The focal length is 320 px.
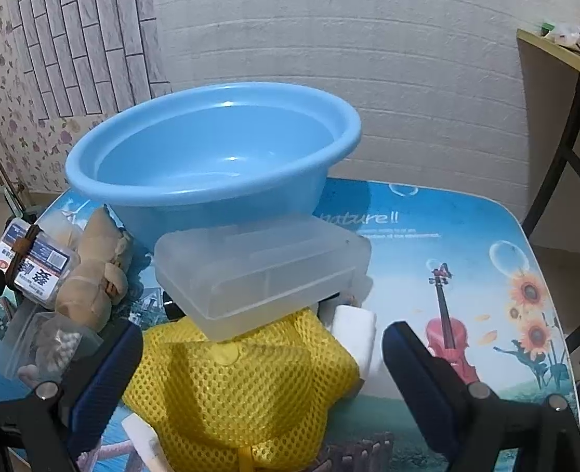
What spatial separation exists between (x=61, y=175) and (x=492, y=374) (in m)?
1.502

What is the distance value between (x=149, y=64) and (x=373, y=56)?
592mm

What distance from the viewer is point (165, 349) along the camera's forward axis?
0.140m

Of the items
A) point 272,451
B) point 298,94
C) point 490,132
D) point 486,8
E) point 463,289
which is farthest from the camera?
point 490,132

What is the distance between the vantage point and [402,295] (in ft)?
0.784

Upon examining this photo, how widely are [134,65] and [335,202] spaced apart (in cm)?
77.6

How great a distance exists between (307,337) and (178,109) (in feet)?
1.016

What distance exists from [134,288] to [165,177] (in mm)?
150

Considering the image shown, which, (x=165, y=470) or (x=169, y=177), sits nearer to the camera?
(x=165, y=470)

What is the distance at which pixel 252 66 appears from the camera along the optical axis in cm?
71.0

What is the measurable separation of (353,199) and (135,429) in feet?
0.930

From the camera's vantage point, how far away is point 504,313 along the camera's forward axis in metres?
0.219

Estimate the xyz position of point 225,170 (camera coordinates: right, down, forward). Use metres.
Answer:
(-0.075, -0.077, 0.366)

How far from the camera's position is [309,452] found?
4.94 inches

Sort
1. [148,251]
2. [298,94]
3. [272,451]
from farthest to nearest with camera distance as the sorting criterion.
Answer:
[298,94] → [148,251] → [272,451]

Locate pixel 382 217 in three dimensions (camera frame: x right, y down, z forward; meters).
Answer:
(0.092, -0.018, 0.308)

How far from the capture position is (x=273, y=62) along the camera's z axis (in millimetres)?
693

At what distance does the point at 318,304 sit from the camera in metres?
0.191

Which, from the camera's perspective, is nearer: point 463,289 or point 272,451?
point 272,451

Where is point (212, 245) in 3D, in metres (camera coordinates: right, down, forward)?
(-0.037, 0.005, 0.150)

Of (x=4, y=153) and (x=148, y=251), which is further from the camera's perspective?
(x=4, y=153)

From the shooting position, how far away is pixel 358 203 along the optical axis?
1.069 ft

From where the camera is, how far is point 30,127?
93.4 cm
